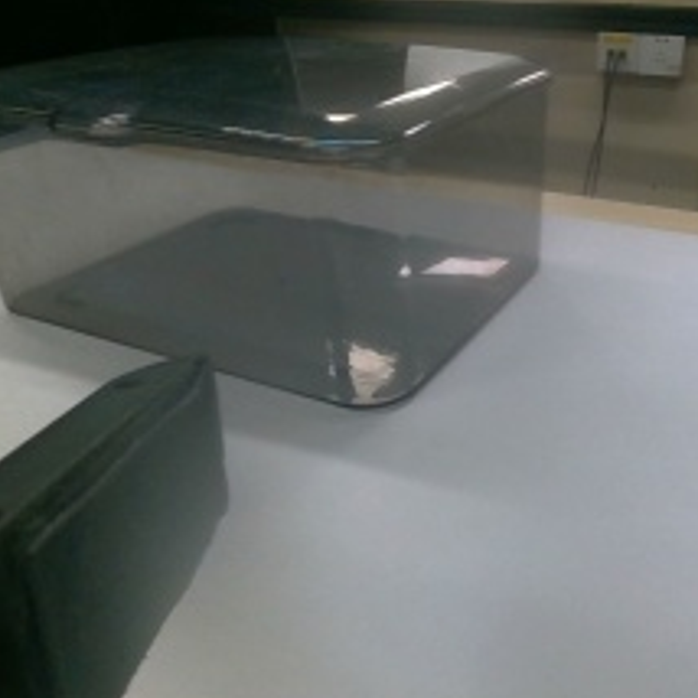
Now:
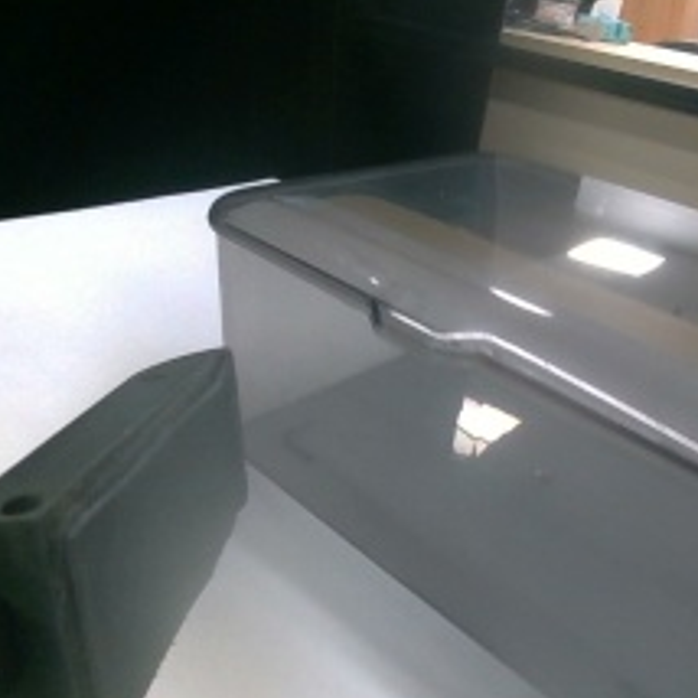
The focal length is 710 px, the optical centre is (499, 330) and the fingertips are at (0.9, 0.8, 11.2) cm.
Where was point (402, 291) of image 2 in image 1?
[69, 105]
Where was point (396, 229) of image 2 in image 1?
[80, 82]
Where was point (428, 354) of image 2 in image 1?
[104, 153]
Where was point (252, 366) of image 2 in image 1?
[8, 246]
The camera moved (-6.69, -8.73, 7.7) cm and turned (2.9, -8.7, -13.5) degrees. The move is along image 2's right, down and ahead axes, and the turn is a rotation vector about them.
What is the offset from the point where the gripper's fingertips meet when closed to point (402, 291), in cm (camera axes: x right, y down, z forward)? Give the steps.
In image 1: (69, 105)
Lens distortion: small
Without the rotation = (69, 105) rotated by (-2.9, 8.7, 13.5) degrees = (263, 84)
Parallax in y = 84 - 291 = -207 px
Pixels from centre = 84 - 330 = -246 px
Depth = (focal length · move down - pixels from centre · move ahead) / parallax = (710 · (-8.73) - (-246) · 7.7) / (-207) = (-6198.3 - (-1894.2)) / (-207) = -4304.1 / (-207) = 20.8 cm
Right of the camera = (x - centre x) · depth / focal length = (402 - 499) · 20.8 / 710 = -2.8 cm
Down from the camera = (y - centre y) · depth / focal length = (291 - 330) · 20.8 / 710 = -1.1 cm
Offset = (right, down, depth) - fingertips = (-2.8, -1.1, 20.8) - (0.9, 0.8, 11.2) = (-3.7, -1.9, 9.6) cm
Would the fingertips close on that exact spot? no
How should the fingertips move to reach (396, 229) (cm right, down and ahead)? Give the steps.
In image 1: (80, 82)
Lens distortion: small
Without the rotation = (80, 82) rotated by (-2.9, 8.7, 13.5) degrees = (277, 65)
Parallax in y = 65 - 229 = -164 px
Pixels from centre = 65 - 330 = -265 px
Depth = (focal length · move down - pixels from centre · move ahead) / parallax = (710 · (-8.73) - (-265) · 7.7) / (-164) = (-6198.3 - (-2040.5)) / (-164) = -4157.8 / (-164) = 25.4 cm
Right of the camera = (x - centre x) · depth / focal length = (396 - 499) · 25.4 / 710 = -3.7 cm
Down from the camera = (y - centre y) · depth / focal length = (229 - 330) · 25.4 / 710 = -3.6 cm
Offset = (right, down, depth) - fingertips = (-3.7, -3.6, 25.4) - (0.9, 0.8, 11.2) = (-4.6, -4.4, 14.2) cm
Would the fingertips close on that exact spot? no
